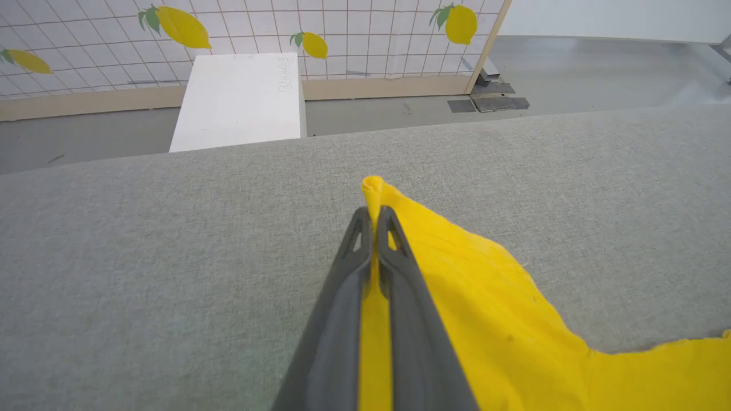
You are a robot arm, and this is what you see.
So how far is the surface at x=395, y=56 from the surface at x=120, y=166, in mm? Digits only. 619
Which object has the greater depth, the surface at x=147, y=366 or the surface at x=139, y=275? surface at x=139, y=275
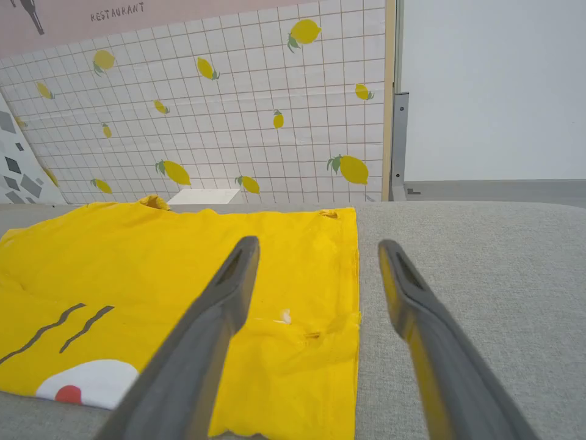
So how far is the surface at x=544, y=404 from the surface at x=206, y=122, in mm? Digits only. 926
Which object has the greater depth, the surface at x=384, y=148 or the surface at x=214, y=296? surface at x=384, y=148
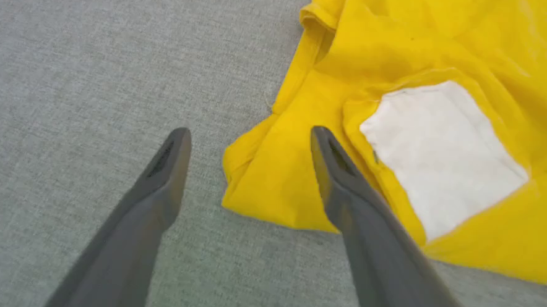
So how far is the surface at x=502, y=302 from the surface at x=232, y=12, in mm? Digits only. 181
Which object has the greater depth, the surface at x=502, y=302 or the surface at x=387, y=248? surface at x=502, y=302
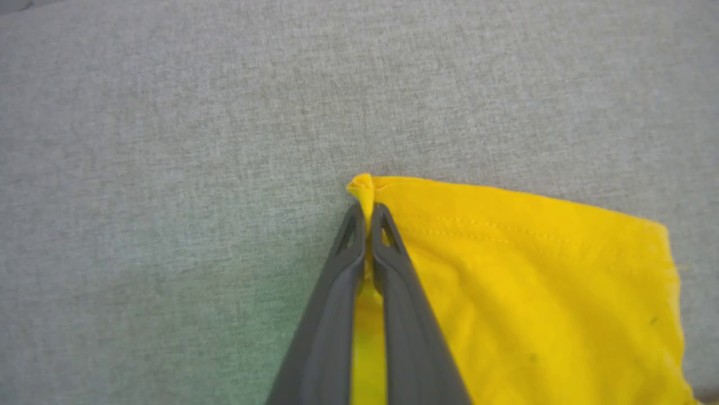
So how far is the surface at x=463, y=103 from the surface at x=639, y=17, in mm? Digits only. 78
